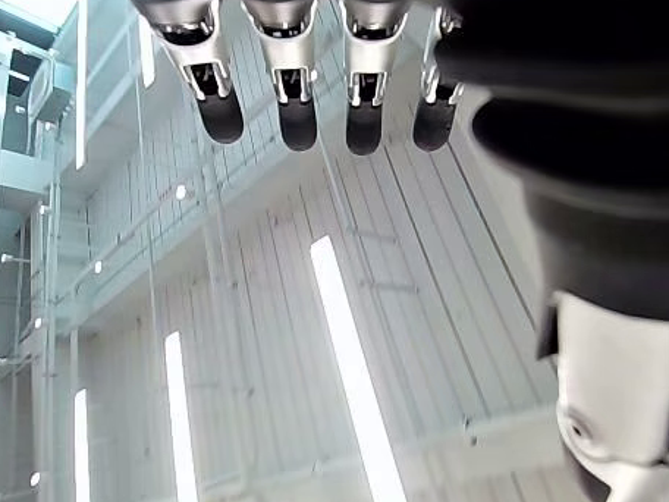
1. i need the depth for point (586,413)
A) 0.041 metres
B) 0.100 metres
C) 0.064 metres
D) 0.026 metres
B
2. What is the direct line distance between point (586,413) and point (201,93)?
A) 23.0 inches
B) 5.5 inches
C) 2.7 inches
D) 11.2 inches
B
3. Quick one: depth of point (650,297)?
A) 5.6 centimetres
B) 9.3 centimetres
A
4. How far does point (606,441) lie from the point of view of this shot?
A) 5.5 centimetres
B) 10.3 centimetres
B
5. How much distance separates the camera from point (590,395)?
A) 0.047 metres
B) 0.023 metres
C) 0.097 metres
C
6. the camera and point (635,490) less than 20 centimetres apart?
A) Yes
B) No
A
